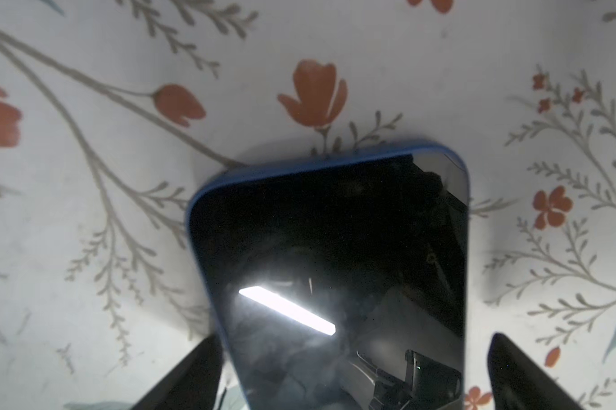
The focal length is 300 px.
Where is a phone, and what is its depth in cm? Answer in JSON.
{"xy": [329, 245], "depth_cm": 8.5}
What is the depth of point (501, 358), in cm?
8.6
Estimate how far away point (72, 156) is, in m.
0.073
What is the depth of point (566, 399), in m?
0.068
